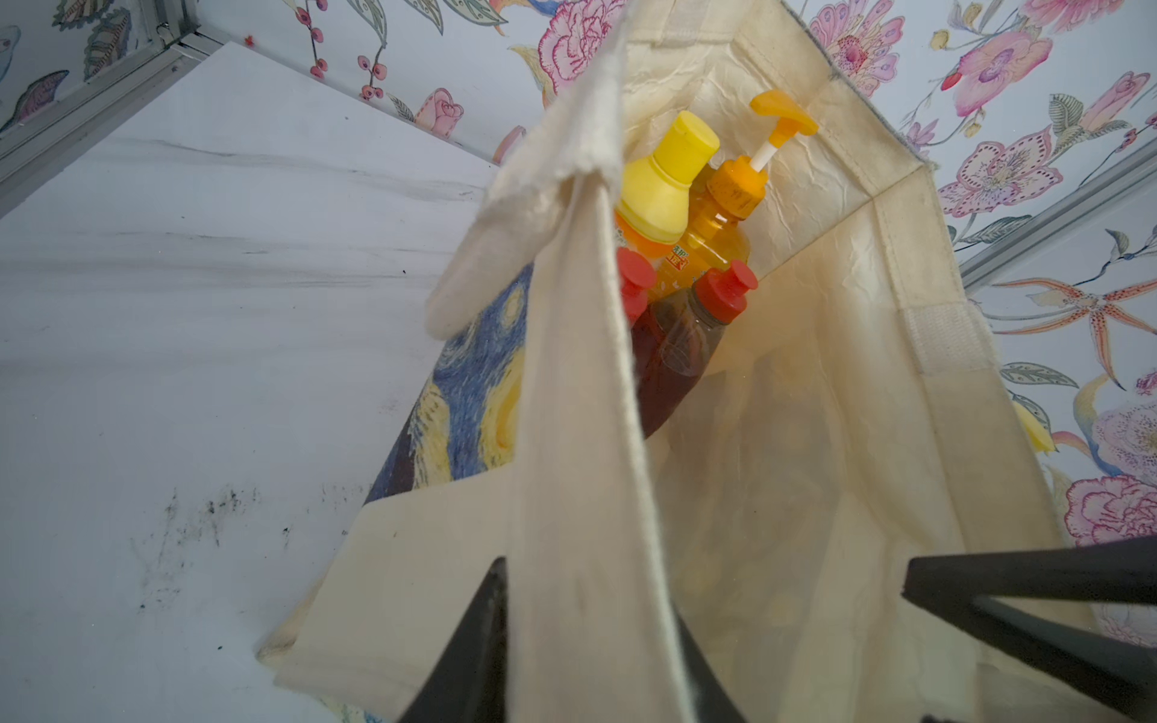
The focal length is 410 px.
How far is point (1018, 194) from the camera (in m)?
0.647
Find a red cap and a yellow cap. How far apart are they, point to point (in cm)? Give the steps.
Red cap: at (721, 287), depth ~ 22.3 cm
Yellow cap: at (769, 103), depth ~ 21.9 cm
Offset across the image ~ 9.6 cm
Depth offset = 22.3 - 21.9 = 0.4 cm
Total distance = sqrt(offset across the image**2 + depth offset**2) = sqrt(9.6**2 + 0.4**2) = 9.6 cm
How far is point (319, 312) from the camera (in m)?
0.320
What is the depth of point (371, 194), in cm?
41.2
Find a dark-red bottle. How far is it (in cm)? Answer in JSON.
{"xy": [677, 332], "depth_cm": 23.7}
